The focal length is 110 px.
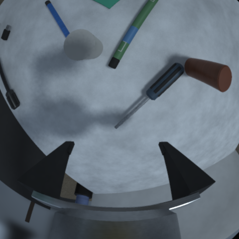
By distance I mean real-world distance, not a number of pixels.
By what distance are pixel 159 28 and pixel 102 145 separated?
0.728ft

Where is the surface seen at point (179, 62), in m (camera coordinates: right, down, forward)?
(0.087, -0.080, 0.118)

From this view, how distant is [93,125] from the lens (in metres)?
0.177

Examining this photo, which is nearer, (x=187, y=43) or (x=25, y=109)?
(x=187, y=43)

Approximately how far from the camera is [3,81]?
0.335 feet

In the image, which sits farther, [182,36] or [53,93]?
[53,93]

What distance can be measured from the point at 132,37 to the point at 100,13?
2.18 inches

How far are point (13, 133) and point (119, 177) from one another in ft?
1.732

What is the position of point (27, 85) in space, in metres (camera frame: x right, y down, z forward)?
(-0.163, -0.059, 0.130)

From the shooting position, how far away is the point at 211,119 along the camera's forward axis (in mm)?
173

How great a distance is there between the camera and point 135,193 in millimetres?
362

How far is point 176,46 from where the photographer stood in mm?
105

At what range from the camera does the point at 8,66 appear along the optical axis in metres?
0.102

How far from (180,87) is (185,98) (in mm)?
22

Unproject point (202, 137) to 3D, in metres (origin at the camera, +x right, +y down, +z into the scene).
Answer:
(0.209, 0.046, 0.204)

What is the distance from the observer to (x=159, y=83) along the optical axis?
123 millimetres

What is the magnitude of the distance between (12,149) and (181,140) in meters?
0.653

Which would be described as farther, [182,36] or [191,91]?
[191,91]

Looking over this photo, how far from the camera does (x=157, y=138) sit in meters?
0.196

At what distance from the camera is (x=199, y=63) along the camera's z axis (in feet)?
0.293

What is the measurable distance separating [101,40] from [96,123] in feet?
0.424
